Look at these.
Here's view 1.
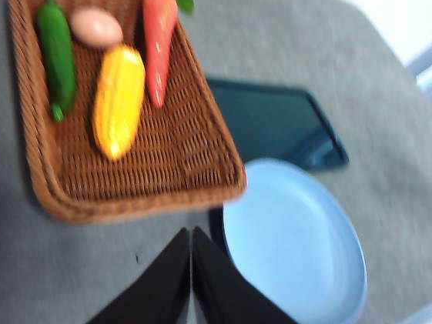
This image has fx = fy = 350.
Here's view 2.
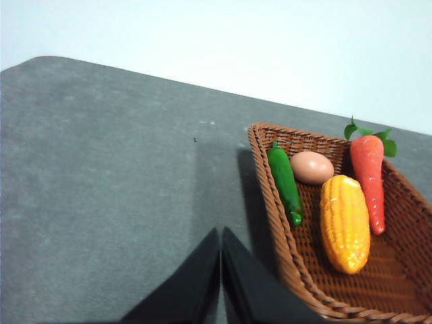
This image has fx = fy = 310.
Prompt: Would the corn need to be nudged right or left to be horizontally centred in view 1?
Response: Right.

